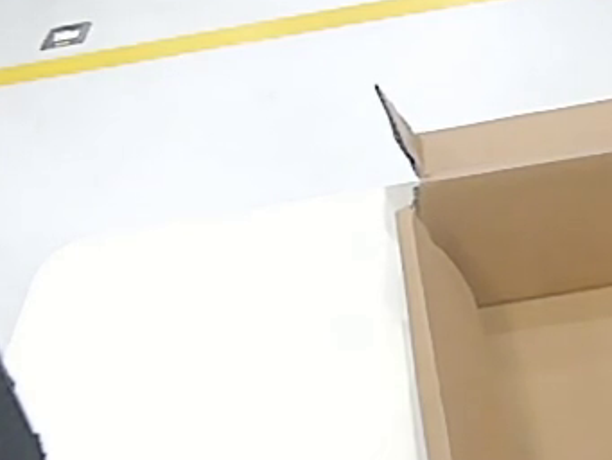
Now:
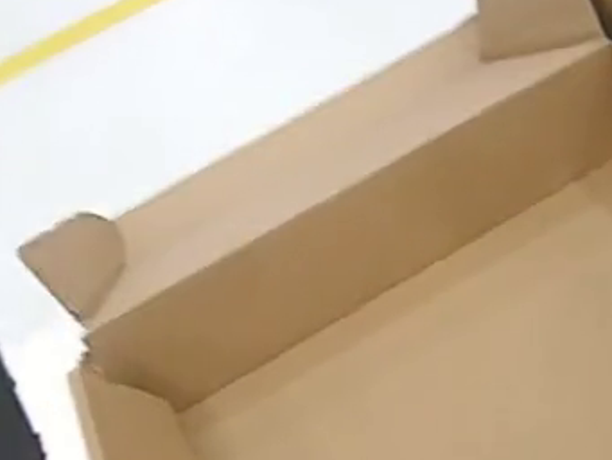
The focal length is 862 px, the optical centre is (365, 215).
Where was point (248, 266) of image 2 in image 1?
[611, 177]
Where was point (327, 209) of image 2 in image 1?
out of view
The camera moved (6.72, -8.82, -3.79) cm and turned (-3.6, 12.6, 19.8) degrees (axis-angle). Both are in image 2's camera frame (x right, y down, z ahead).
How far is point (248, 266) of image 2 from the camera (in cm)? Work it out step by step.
Match in image 1: (611, 177)
Lens distortion: small
Corrected for the turn = (611, 177) rotated by (3.6, -12.6, -19.8) degrees = (384, 78)
Parallax in y = 78 - 266 = -188 px
Pixels from centre = 78 - 215 = -137 px
Depth = (focal length * move down - pixels from centre * move ahead) / parallax = (862 * (-8.82) - (-137) * (-3.79)) / (-188) = (-7602.84 - 519.23) / (-188) = -8122.07 / (-188) = 43.2 cm
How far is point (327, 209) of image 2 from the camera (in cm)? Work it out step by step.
Match in image 1: out of view, so can't triangulate
Depth by eye ≈ 43.3 cm
